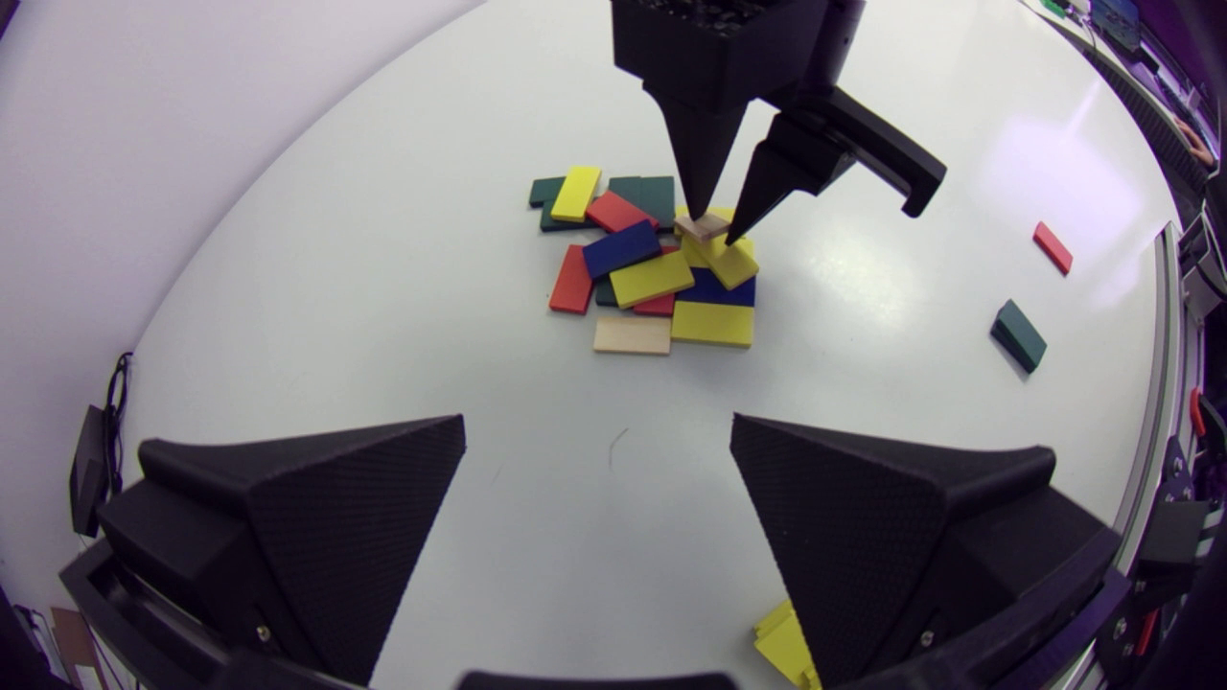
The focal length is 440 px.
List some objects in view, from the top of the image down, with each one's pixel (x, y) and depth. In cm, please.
1. dark green wooden block: [629, 188]; 26.8 cm
2. yellow wooden block: [577, 191]; 26.8 cm
3. dark green wooden block: [543, 191]; 28.3 cm
4. dark green wooden block: [657, 195]; 26.2 cm
5. red wooden block: [610, 211]; 25.6 cm
6. blue wooden block: [637, 242]; 23.6 cm
7. yellow wooden block: [734, 264]; 22.5 cm
8. yellow wooden block: [659, 276]; 23.1 cm
9. blue wooden block: [707, 288]; 22.7 cm
10. red wooden block: [572, 290]; 24.4 cm
11. red wooden block: [663, 305]; 22.8 cm
12. yellow wooden block: [695, 322]; 22.1 cm
13. yellow wooden block: [613, 334]; 22.9 cm
14. yellow wooden block: [784, 646]; 12.9 cm

